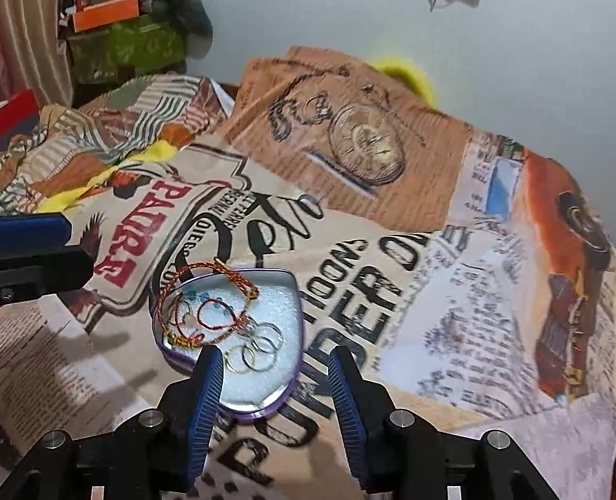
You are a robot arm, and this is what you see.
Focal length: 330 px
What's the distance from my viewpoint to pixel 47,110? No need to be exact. Around 0.67 m.
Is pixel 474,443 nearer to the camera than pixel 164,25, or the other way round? Pixel 474,443, I think.
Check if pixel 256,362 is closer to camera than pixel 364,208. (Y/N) Y
